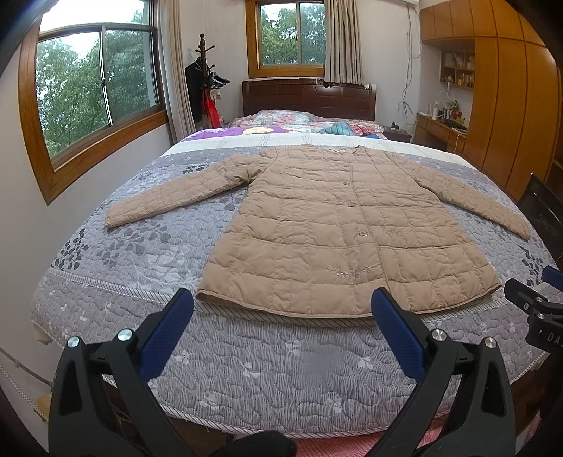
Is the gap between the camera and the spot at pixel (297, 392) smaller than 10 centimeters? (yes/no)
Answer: No.
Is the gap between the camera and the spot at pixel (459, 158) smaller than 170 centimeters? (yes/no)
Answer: Yes.
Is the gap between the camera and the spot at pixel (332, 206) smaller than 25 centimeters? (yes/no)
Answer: No.
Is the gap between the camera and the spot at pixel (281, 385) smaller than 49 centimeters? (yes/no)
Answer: Yes.
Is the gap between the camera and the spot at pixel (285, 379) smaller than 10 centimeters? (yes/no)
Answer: No.
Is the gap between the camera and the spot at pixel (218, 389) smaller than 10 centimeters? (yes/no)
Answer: No.
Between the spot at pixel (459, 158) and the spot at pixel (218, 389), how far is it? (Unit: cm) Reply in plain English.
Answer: The spot at pixel (218, 389) and the spot at pixel (459, 158) are 134.6 centimeters apart.
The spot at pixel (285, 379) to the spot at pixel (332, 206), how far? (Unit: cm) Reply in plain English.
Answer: The 3D distance between the spot at pixel (285, 379) and the spot at pixel (332, 206) comes to 34.1 centimeters.
